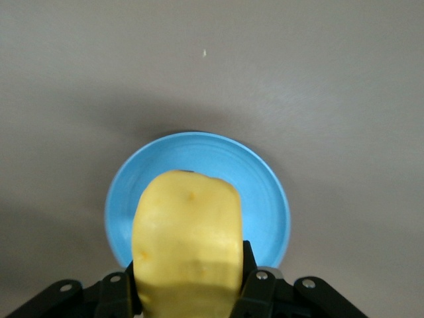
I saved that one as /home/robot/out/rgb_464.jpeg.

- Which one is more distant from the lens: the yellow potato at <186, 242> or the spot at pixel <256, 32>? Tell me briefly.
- The spot at pixel <256, 32>, I'd say.
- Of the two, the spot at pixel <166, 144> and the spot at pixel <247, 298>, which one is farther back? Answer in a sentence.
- The spot at pixel <166, 144> is deeper.
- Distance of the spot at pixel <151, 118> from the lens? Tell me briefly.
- Close to 11.2in.
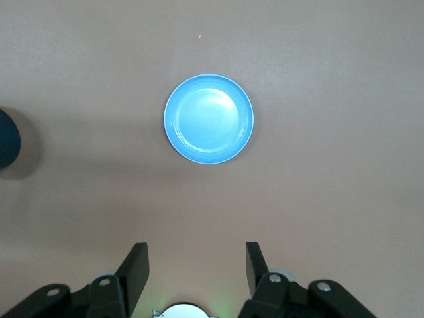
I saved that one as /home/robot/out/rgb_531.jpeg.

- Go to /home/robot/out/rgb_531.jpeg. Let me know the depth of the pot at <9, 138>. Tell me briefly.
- Estimated at 22.1in.
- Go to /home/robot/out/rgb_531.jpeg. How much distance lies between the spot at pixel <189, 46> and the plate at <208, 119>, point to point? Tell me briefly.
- Close to 6.4in.
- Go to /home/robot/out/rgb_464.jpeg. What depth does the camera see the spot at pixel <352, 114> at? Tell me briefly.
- 10.6in, roughly.
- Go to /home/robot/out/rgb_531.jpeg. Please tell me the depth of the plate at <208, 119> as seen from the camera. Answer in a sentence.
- The depth is 22.7in.
